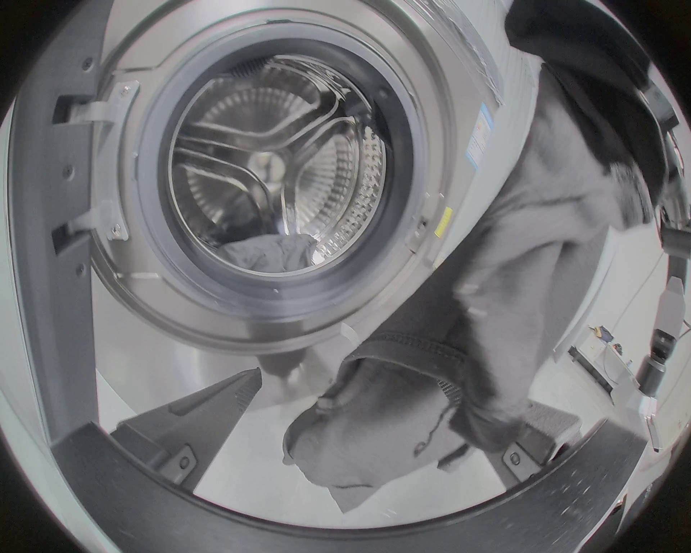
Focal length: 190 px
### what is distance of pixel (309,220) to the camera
50 cm.

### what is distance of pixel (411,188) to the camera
23 cm.

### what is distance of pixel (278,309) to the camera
23 cm.

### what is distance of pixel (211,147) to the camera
28 cm.

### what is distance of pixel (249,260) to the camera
32 cm.

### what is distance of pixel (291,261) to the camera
37 cm.

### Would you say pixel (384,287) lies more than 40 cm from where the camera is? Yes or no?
No.

